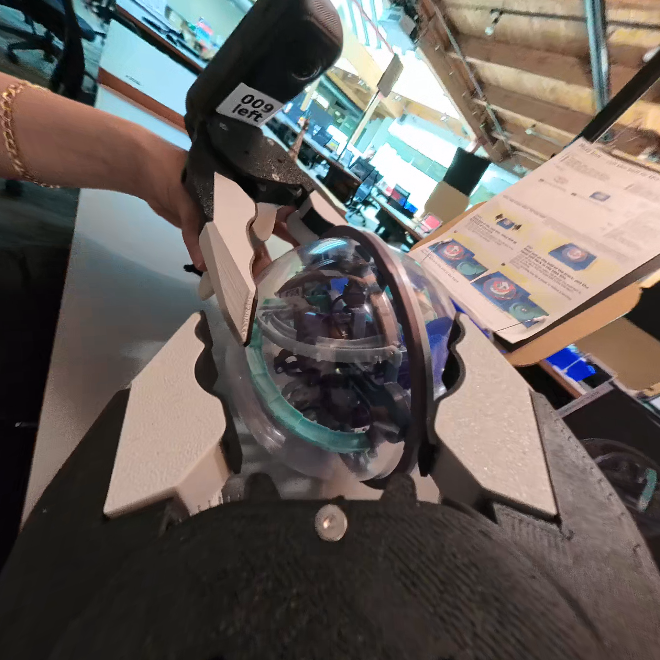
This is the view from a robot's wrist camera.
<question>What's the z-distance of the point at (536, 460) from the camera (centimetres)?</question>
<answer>Approx. 6.4 centimetres.</answer>
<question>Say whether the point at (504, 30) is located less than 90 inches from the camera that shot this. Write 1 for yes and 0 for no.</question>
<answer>0</answer>
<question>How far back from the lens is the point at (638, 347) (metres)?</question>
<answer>Approx. 1.269 metres.</answer>
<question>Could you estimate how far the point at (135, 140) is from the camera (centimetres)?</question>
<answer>Approx. 19.4 centimetres.</answer>
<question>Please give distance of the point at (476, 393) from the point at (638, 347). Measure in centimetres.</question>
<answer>Approx. 181.5 centimetres.</answer>
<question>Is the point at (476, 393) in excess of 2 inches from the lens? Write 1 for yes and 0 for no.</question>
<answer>1</answer>
